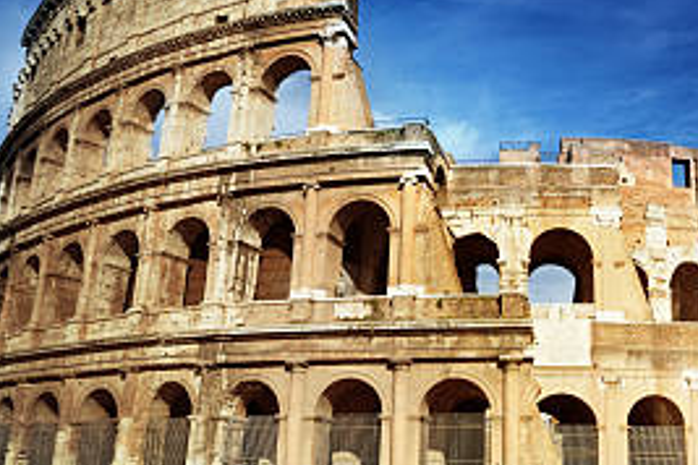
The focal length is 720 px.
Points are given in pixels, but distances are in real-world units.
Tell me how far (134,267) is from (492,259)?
41.8ft

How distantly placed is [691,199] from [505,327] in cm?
1214

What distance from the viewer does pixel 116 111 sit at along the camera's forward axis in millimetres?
28405

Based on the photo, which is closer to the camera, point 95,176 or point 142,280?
point 142,280

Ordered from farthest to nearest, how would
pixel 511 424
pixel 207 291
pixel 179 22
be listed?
pixel 179 22 → pixel 207 291 → pixel 511 424

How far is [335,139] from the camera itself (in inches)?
898

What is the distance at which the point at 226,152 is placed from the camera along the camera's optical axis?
24592 mm

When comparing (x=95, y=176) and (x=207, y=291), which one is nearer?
(x=207, y=291)

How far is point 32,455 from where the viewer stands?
26380 mm

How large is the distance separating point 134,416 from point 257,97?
34.9 feet

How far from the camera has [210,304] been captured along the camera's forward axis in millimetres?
22867

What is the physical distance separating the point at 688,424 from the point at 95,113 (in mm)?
24325

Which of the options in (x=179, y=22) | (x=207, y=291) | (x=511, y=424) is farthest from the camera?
(x=179, y=22)

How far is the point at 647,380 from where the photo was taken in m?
21.7

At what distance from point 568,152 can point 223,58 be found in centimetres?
1313

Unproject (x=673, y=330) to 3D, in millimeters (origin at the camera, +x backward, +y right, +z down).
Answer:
(-21978, 10652, 3247)

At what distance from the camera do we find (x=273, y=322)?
21746 mm

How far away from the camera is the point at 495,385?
1929 centimetres

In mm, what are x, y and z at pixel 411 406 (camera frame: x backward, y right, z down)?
(-19824, 1814, 4810)

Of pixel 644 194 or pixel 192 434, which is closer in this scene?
pixel 192 434

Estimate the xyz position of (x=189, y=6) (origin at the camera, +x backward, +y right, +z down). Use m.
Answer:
(-27.92, -5.42, -8.13)

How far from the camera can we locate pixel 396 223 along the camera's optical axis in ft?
70.2

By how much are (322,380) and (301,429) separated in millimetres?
1446
